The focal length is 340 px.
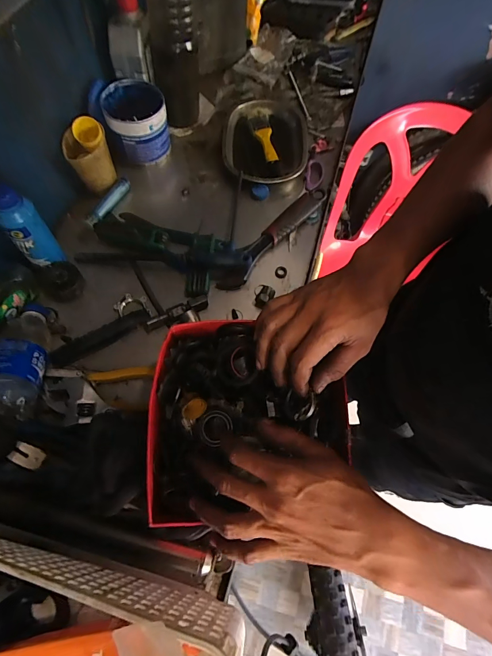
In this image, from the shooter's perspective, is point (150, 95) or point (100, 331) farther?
point (150, 95)

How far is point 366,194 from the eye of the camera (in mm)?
1293

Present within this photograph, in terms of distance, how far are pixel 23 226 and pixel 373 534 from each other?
50.1cm

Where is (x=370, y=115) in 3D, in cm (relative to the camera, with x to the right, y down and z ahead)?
(44.4, -75.7, 120.1)

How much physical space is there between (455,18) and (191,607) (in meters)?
1.528

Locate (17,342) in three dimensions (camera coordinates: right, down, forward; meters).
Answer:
(-0.279, 0.018, 0.411)

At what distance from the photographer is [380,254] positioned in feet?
1.103

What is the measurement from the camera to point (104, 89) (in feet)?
1.826

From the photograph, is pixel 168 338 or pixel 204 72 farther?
pixel 204 72

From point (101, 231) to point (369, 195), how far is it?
1091 millimetres

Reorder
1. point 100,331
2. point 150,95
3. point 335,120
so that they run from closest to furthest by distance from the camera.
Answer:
point 100,331 → point 150,95 → point 335,120

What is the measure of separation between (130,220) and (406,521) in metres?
0.556

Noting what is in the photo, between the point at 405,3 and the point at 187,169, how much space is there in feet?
2.952

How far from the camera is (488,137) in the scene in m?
0.329

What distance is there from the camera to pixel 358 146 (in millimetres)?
862

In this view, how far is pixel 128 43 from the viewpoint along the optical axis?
553 millimetres

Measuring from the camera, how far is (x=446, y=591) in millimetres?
246

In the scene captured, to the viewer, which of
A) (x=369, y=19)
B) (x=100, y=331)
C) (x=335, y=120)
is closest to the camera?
(x=100, y=331)

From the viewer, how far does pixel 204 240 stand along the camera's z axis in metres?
0.550

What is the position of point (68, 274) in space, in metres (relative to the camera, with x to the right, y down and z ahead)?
(-0.264, -0.080, 0.501)

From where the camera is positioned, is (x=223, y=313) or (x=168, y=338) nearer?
(x=168, y=338)

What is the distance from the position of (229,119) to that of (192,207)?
0.221 m

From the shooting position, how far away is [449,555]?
253mm
